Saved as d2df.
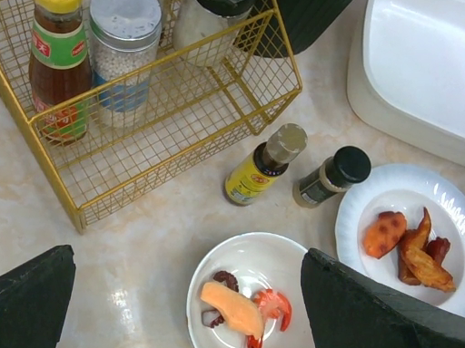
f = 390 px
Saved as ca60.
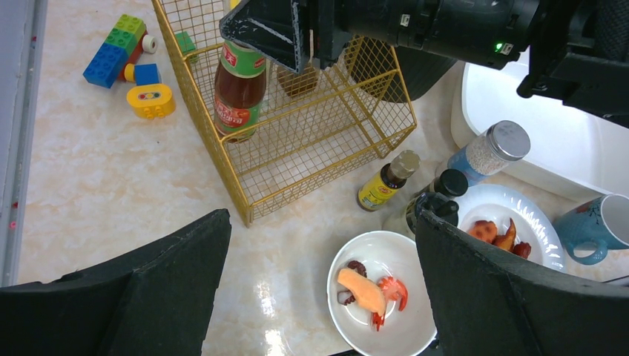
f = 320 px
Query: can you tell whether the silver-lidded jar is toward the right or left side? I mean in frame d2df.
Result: Left
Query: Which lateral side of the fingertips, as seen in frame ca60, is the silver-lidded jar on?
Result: Right
